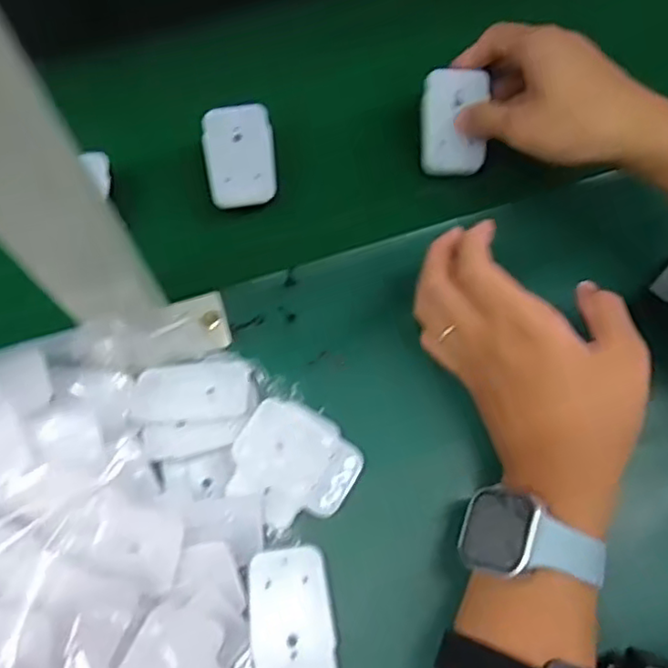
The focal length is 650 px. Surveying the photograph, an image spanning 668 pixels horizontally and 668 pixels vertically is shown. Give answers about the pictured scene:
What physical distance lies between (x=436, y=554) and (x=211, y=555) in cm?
12.1

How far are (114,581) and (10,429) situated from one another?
94 millimetres

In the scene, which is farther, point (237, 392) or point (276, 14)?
point (276, 14)

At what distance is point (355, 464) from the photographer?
1.246ft

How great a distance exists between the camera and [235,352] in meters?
0.41

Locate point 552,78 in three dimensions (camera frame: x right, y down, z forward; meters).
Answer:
(0.131, -0.153, 0.390)

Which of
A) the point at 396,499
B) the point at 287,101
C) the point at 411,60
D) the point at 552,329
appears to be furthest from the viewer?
the point at 287,101

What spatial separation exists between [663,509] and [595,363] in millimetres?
134

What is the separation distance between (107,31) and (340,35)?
0.868ft

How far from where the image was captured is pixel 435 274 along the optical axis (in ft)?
1.21

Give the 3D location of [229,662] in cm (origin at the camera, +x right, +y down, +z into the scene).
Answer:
(-5.5, 17.1, 34.5)

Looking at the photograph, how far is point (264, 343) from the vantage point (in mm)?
416

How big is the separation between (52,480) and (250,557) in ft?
0.37

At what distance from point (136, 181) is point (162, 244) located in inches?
3.15

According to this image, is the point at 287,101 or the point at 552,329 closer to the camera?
the point at 552,329

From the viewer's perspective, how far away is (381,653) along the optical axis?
348 millimetres

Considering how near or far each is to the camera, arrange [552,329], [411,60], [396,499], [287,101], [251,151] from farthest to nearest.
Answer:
[287,101], [411,60], [251,151], [396,499], [552,329]

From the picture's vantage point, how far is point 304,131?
761 millimetres

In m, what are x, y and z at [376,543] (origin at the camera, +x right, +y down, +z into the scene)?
(0.024, 0.116, 0.365)

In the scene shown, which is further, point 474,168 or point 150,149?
point 150,149

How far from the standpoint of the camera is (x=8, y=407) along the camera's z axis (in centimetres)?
34.1

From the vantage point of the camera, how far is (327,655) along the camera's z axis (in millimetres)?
348

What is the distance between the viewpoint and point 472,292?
0.35 meters
